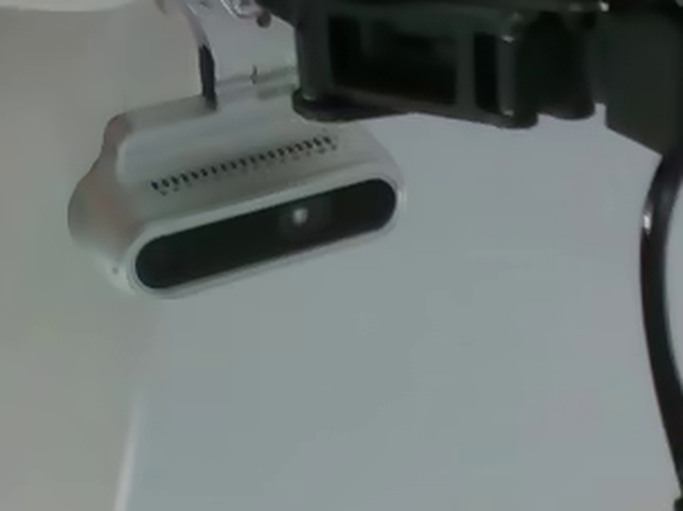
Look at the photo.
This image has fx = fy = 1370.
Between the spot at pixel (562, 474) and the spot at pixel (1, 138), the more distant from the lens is the spot at pixel (1, 138).
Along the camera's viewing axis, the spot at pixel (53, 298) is 176.9 cm out.
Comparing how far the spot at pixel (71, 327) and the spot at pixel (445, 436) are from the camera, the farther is the spot at pixel (71, 327).
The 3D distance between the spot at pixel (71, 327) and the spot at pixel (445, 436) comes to 106.7 cm.
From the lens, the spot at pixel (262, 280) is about 76.6 cm away.
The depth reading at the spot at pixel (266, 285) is 76.6 cm.
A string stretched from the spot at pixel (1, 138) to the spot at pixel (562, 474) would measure 112.2 cm.
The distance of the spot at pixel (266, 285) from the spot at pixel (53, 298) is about 105.6 cm.
